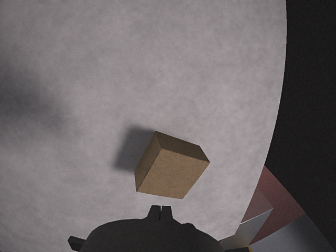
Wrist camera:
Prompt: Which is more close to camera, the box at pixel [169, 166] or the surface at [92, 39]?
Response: surface at [92, 39]

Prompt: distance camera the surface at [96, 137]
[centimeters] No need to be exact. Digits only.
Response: 20

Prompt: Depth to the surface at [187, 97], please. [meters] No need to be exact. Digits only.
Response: 0.20

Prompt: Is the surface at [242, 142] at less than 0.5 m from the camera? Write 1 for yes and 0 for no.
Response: 1

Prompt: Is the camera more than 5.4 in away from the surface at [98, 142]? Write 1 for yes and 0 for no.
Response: 1

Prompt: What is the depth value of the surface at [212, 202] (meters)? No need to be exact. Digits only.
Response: 0.32

